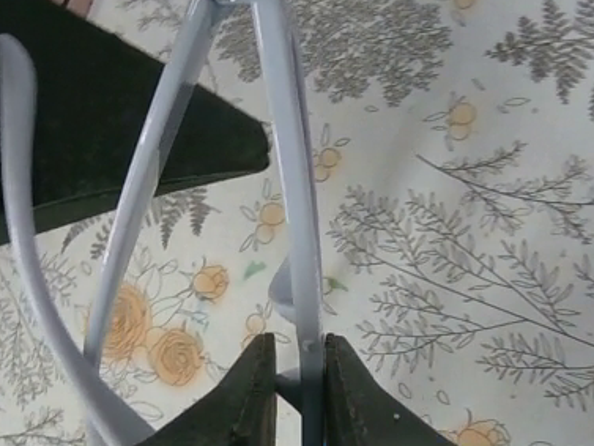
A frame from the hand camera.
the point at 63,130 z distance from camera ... 14 centimetres
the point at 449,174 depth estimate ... 26 centimetres
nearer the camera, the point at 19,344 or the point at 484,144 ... The point at 484,144
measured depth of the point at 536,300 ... 23 centimetres
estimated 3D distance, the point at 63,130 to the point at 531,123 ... 19 centimetres
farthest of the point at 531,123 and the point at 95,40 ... The point at 531,123
